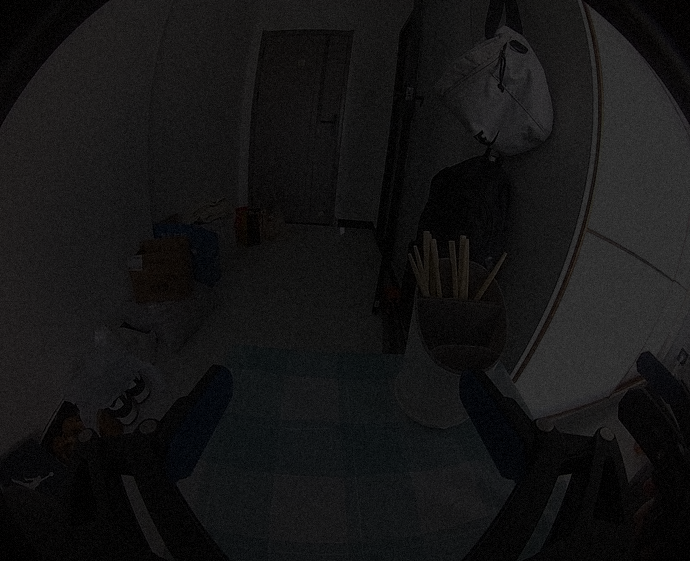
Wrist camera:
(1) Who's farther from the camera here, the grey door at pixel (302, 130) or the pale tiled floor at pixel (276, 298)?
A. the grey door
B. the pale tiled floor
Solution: A
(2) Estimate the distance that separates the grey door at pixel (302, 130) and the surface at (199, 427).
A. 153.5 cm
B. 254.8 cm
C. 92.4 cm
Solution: B
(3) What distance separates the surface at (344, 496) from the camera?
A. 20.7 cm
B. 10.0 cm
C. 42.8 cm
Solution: A
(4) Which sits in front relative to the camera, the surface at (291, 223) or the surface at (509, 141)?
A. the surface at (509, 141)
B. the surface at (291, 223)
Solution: A
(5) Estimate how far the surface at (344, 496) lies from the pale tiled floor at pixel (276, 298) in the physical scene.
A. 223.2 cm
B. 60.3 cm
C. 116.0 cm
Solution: C
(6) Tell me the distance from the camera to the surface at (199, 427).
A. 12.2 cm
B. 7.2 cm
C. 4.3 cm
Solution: B
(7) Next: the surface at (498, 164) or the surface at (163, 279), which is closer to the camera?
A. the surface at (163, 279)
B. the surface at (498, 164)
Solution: B
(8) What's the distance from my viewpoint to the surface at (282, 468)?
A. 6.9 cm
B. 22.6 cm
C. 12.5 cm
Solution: B
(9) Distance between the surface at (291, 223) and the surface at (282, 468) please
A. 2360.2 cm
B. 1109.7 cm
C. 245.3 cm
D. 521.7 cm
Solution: C
